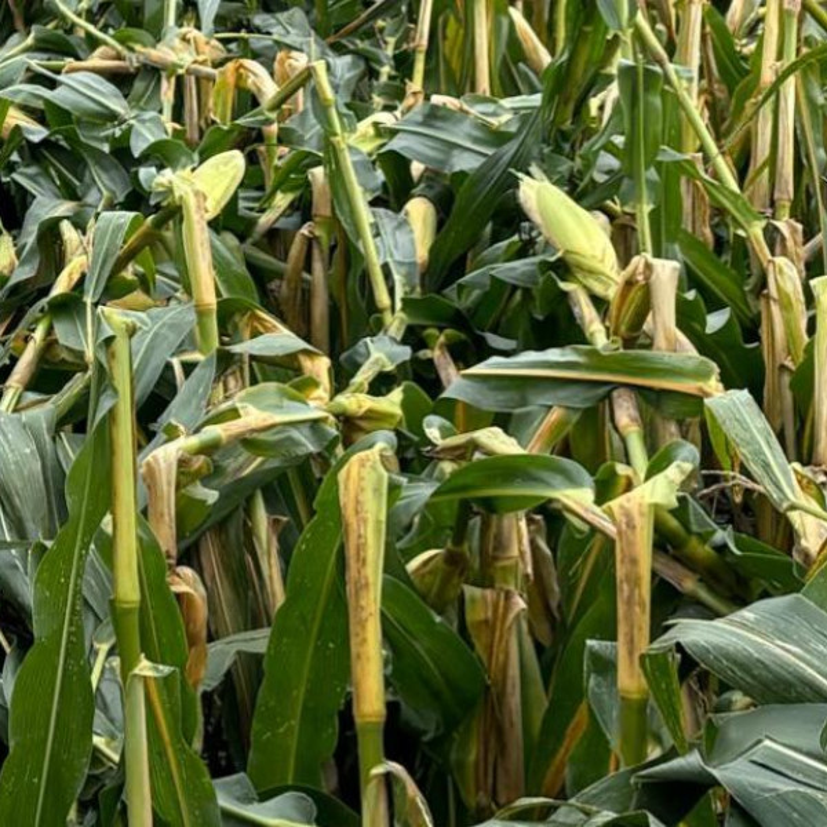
what depth is the corn husk at <572, 236> at
I need it in feet.
Answer: 10.7 ft
what depth is point <510, 498> at
I need it in feet.
Answer: 8.8 ft
what depth is the green stalk at <633, 618> at
I need it in feet.
Answer: 8.2 ft
what depth is point <248, 422> at
I need it in feet.
Answer: 9.3 ft
what depth is point <272, 262> at
I need it in feet.
Answer: 12.3 ft
what depth is point <396, 674> at
I need it in feet.
Answer: 8.9 ft
